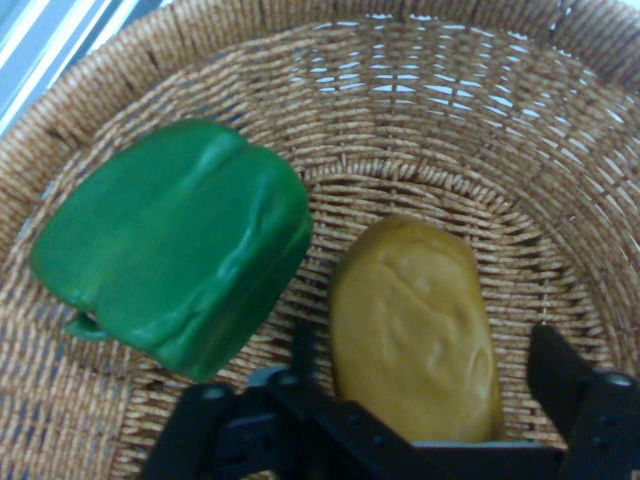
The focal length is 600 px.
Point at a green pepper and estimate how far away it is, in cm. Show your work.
Location: (176, 247)
Opposite edges: (98, 340), (258, 147)
Apparent size = √((258 - 98)² + (340 - 147)²) = 251 px
Real size ≈ 7.4 cm
Depth = focal length × real size / apparent size = 600 × 7.4 / 251 = 17.7 cm
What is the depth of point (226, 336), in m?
0.18
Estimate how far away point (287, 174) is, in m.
0.18
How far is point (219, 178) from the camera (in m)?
0.17
